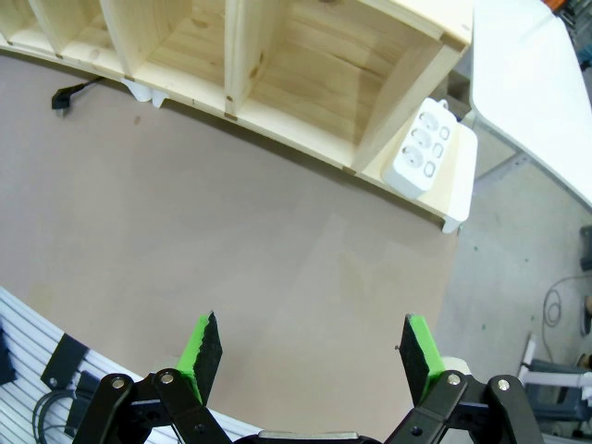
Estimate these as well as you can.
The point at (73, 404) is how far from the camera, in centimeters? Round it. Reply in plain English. Measured from the camera, the point at (73, 404) is 47 centimeters away.
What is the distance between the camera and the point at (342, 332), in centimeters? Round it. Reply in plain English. From the viewpoint of this photo, the point at (342, 332) is 48 centimeters away.
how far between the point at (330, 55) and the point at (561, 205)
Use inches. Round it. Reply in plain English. The distance of the point at (330, 55) from the point at (561, 205) is about 91 inches.
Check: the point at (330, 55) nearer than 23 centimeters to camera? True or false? false
